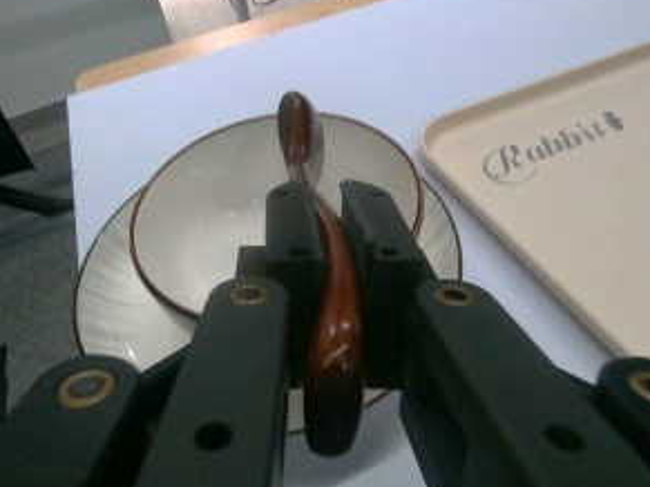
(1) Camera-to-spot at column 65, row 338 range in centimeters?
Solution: About 104.0 centimetres
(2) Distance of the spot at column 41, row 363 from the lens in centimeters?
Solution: About 99.9 centimetres
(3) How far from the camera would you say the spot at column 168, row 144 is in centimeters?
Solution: About 34.8 centimetres
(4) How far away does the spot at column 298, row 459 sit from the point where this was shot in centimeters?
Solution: About 19.1 centimetres
